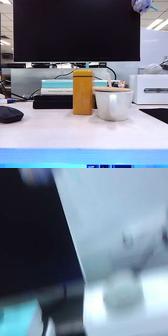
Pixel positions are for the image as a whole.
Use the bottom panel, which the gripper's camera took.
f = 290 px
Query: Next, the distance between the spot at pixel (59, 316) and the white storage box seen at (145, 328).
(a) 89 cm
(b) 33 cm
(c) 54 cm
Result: b
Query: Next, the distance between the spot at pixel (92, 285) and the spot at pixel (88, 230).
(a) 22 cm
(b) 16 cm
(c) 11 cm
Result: b
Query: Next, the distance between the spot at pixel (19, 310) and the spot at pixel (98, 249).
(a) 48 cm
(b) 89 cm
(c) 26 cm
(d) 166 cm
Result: c
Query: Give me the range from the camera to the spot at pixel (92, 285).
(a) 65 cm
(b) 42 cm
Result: a
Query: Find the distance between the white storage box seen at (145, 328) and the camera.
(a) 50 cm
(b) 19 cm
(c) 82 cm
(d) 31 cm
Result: a
